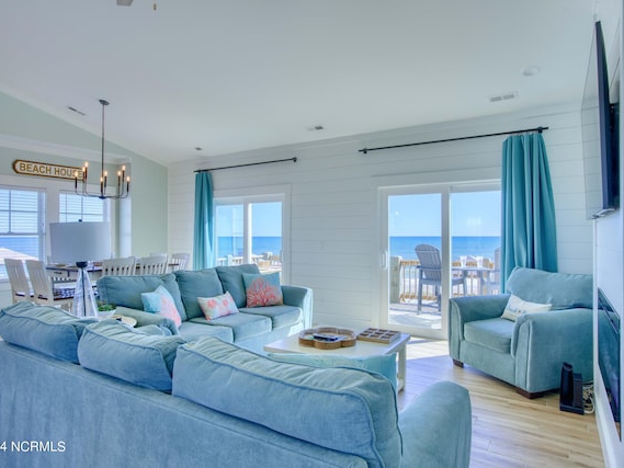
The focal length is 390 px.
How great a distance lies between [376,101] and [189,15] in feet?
6.68

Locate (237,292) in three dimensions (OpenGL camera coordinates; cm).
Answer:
(-81, -63, -425)

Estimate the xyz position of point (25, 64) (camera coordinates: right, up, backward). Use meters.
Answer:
(-3.27, 1.94, -4.50)

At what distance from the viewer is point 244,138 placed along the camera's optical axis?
5.78 meters

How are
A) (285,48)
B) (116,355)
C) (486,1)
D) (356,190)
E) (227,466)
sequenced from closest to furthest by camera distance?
(227,466), (116,355), (486,1), (285,48), (356,190)

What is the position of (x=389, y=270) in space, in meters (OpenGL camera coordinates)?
(1.01, -0.47, -5.04)

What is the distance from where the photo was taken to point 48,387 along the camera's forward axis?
1.57 meters

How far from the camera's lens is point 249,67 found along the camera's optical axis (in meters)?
3.93

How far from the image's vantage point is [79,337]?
160 cm

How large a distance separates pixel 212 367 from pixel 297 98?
381cm

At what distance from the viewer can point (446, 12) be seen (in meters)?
2.82

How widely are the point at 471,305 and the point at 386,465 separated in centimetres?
312

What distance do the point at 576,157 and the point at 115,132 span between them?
6241mm

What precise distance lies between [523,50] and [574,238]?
6.32 ft

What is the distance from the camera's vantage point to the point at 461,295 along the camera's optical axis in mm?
4613

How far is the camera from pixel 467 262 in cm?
457

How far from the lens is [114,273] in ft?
14.8

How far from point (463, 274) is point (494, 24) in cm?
270

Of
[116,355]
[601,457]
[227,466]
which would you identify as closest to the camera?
[227,466]

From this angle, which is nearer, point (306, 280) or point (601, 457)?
point (601, 457)

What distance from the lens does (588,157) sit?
2.44m

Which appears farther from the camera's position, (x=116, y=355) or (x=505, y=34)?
(x=505, y=34)
